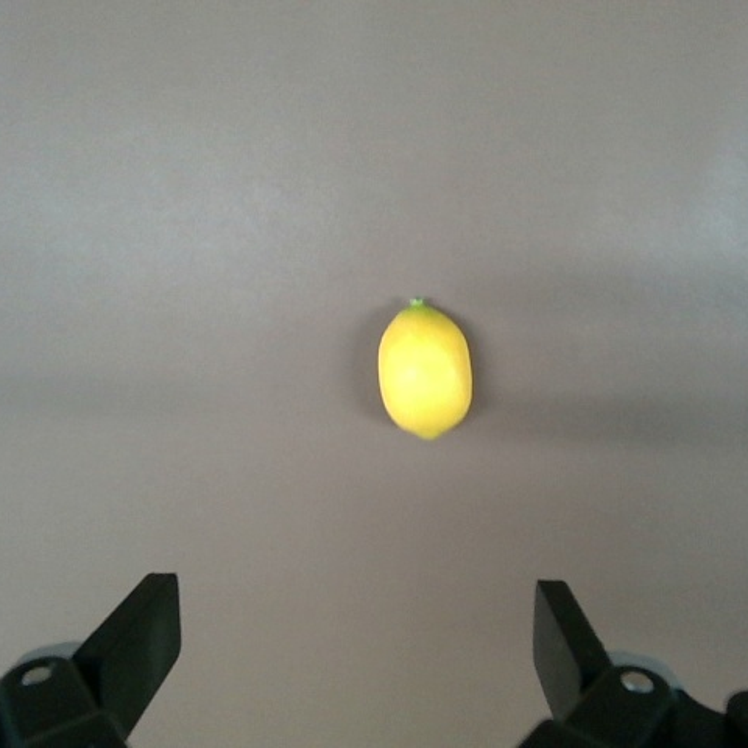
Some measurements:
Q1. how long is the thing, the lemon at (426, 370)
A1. Around 9.1 cm, longest side.

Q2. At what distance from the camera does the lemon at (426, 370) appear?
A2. The camera is 38.2 cm from the lemon at (426, 370).

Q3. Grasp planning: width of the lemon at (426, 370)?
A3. About 6.2 cm, judging by the image.

